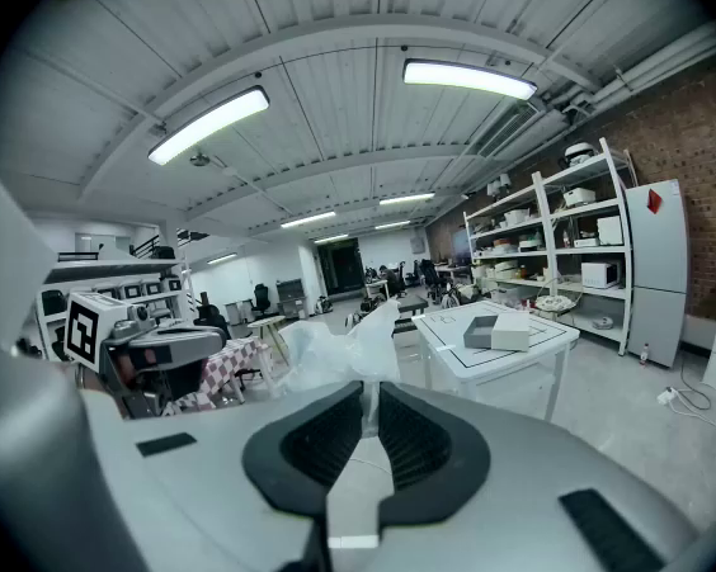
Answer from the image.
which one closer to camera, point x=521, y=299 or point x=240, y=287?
point x=521, y=299
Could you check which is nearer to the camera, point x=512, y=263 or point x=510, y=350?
point x=510, y=350
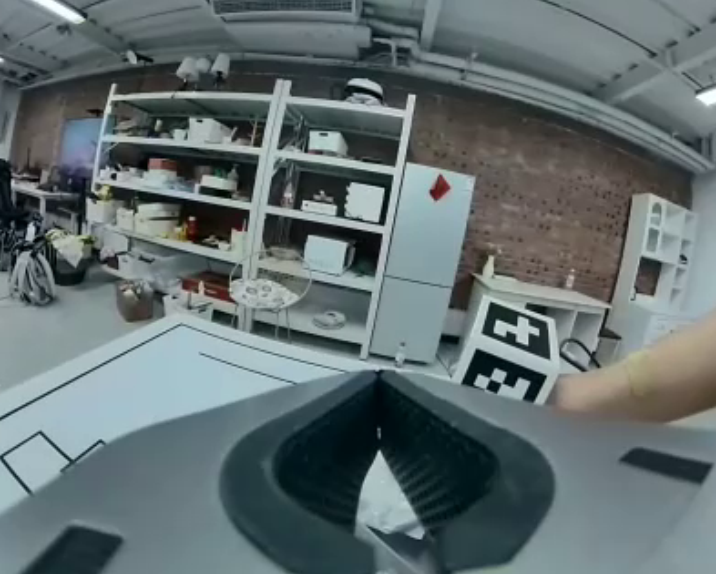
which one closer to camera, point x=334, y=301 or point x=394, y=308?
point x=394, y=308
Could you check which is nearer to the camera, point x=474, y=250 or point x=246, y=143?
point x=246, y=143
